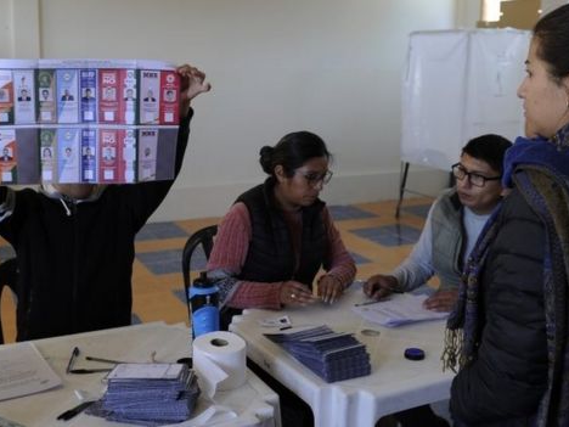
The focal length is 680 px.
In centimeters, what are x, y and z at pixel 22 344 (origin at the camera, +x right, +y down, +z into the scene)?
(-67, 34, 178)

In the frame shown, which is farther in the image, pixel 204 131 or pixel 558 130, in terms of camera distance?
pixel 204 131

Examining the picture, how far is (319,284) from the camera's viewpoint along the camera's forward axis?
2.17 meters

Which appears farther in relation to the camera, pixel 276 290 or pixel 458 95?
pixel 458 95

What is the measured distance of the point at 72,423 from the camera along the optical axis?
1392 millimetres

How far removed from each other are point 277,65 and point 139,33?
1.35m

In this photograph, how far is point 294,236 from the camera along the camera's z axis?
2376 mm

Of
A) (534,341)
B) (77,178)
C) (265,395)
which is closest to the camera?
(534,341)

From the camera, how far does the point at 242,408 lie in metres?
1.46

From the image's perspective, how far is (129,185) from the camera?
222 cm

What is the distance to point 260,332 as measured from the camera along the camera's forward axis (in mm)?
1855

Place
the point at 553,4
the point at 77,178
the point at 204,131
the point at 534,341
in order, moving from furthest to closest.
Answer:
the point at 204,131 > the point at 553,4 > the point at 77,178 > the point at 534,341

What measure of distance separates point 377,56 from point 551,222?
20.4ft

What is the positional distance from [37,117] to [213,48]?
4568 millimetres

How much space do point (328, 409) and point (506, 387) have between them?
0.53 metres

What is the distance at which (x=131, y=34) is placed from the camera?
5823 mm

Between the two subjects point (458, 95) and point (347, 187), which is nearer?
point (458, 95)

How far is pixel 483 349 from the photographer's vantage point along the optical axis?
3.73 ft

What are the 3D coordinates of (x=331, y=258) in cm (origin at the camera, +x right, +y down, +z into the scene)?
(17, 17, 252)

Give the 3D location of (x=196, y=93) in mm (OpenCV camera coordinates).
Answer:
(-248, -339, 1935)

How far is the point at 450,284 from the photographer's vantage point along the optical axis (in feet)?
7.82

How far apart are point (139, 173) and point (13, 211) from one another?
0.44 m

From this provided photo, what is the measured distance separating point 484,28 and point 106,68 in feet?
16.4
